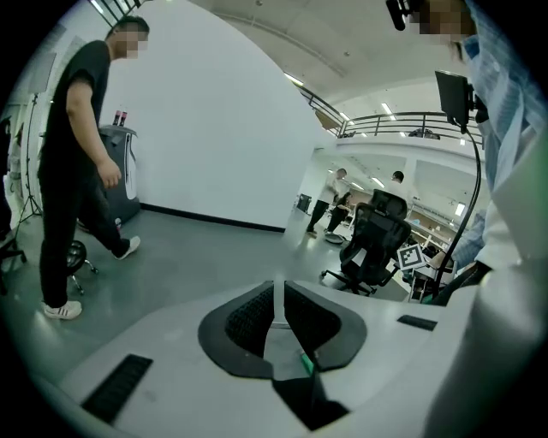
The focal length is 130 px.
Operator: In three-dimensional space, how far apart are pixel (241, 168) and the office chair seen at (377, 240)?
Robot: It comes to 1.76m.
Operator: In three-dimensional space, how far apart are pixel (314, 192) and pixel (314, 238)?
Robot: It comes to 3.28m.
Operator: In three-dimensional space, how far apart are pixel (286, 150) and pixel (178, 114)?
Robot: It comes to 1.54m.
